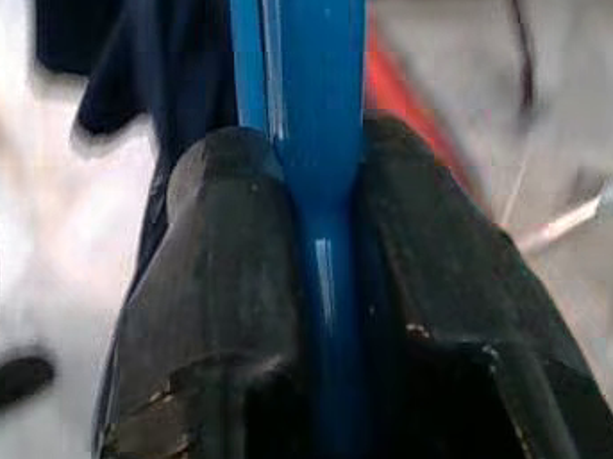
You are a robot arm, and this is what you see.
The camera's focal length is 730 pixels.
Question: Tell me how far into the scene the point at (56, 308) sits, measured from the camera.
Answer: 94.7 cm.

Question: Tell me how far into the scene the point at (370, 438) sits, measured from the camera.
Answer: 7.4 cm.

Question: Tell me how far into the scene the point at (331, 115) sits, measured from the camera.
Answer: 7.2 cm.

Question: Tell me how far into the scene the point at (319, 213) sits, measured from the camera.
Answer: 7.6 cm.

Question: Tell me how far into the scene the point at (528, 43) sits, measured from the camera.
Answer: 120.2 cm.

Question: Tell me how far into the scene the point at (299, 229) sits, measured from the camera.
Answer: 7.6 cm.

